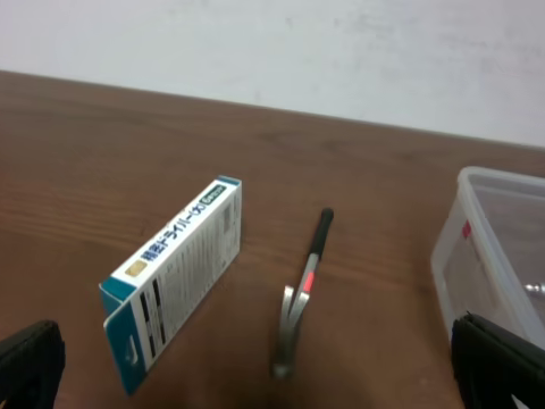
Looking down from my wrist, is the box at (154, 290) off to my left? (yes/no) Yes
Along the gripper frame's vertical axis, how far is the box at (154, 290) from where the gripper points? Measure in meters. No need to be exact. down: 0.07
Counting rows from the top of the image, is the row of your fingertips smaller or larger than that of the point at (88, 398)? Smaller
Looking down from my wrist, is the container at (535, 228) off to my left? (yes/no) No
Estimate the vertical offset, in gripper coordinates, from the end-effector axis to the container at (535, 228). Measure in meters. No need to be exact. down: 0.09
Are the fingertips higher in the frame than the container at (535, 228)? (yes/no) No
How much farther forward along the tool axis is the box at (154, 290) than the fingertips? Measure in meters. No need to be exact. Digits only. 0.10
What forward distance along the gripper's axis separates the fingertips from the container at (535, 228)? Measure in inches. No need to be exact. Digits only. 8
